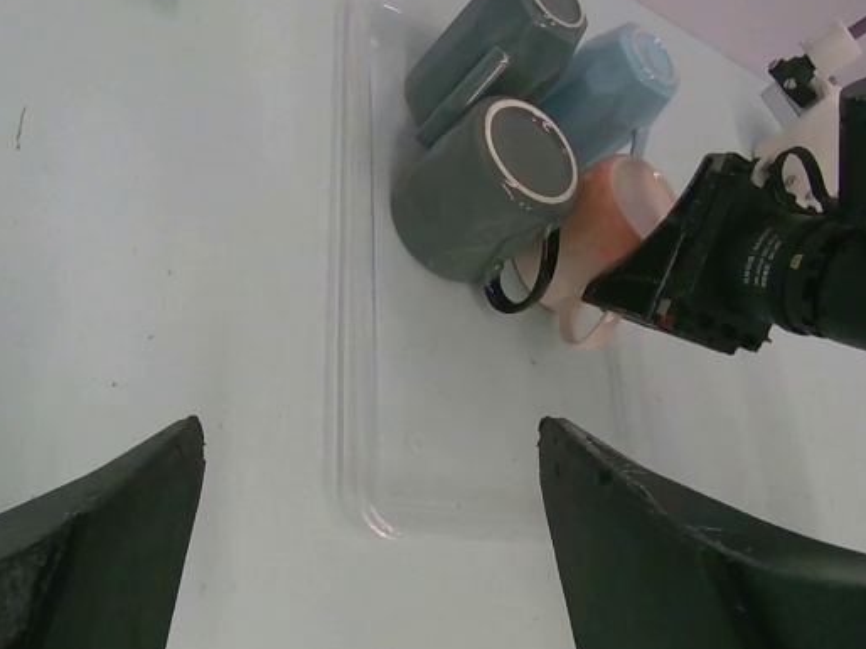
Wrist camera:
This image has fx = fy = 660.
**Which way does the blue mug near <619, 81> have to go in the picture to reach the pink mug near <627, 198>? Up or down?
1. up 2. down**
2

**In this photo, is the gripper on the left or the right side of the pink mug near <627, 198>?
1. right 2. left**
2

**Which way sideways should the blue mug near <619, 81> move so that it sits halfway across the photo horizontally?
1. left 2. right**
1

